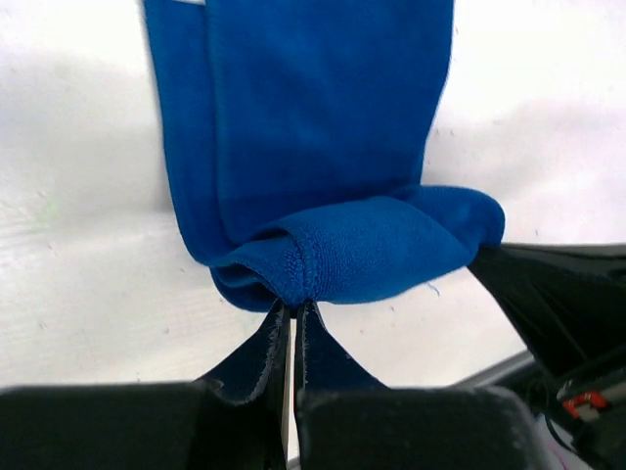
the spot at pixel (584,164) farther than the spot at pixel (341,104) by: 15.3 cm
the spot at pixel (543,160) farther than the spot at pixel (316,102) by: 12.7 cm
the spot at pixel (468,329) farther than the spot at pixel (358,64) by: 16.6 cm
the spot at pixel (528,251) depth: 19.9 cm
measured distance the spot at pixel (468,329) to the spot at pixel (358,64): 28.4 cm
